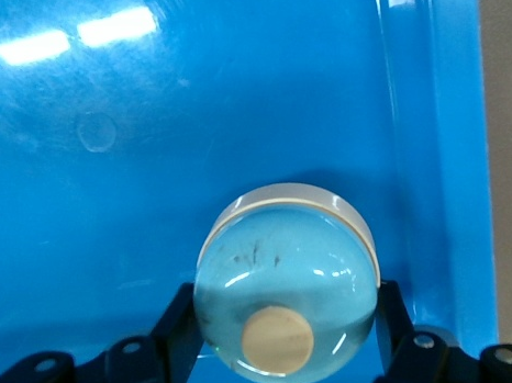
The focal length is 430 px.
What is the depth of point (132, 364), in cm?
10.4
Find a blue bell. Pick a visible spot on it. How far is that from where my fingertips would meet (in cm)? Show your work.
Where the fingertips would meet: at (288, 299), depth ≈ 16.4 cm
Blue bell: at (286, 283), depth ≈ 12.0 cm
Ahead = object depth − fingertip depth = 12.0 − 16.4 = -4.4 cm
Right of the fingertips ≈ 0.2 cm
Down from the fingertips ≈ -2.0 cm
Straight-line distance = √(ahead² + right² + down²) = √((-4.4)² + 0.2² + (-2.0)²) = 4.8 cm
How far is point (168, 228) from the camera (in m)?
0.173
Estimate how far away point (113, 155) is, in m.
0.166
